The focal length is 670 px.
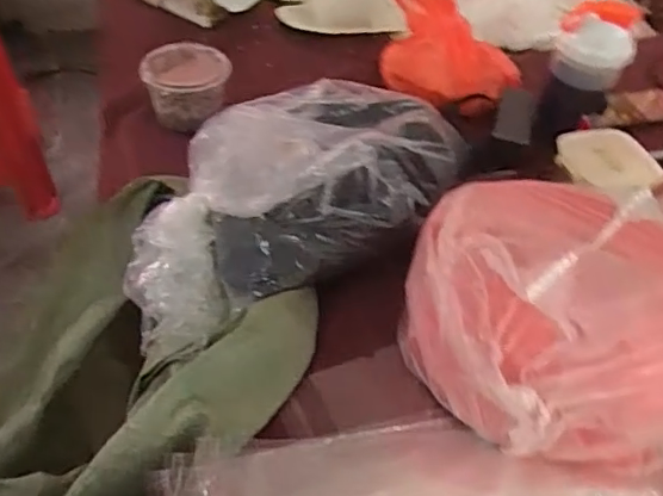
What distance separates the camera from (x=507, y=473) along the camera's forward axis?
1.884 ft

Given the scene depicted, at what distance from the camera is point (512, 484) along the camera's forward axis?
56.5 centimetres

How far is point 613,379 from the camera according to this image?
50.2 centimetres

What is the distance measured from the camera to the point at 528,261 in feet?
1.761

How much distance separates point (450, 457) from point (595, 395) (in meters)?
0.152

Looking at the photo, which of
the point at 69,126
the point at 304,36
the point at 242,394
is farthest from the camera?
the point at 69,126

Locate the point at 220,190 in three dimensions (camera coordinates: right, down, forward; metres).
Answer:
(-0.112, -0.058, 0.673)

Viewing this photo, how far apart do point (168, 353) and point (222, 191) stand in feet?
0.552

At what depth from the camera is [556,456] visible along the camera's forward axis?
0.561 m

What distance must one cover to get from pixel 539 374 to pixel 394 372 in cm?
18.1

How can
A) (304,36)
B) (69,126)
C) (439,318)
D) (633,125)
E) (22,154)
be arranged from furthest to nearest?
(69,126) > (22,154) > (304,36) > (633,125) > (439,318)

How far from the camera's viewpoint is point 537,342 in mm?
537

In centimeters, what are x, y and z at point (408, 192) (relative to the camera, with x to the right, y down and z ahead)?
(8.1, -5.8, 69.8)

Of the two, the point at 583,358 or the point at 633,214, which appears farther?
the point at 633,214

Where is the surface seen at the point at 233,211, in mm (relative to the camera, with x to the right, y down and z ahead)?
(-99, -37, 670)

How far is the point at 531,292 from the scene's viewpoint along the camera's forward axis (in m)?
0.495

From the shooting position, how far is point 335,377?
655 millimetres

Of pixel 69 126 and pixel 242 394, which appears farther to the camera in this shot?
pixel 69 126

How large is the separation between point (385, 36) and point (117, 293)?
59.0 cm

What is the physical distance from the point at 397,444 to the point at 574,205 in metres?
0.295

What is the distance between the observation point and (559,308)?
0.483 meters

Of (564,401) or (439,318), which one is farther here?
(439,318)

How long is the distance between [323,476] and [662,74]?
0.852 meters
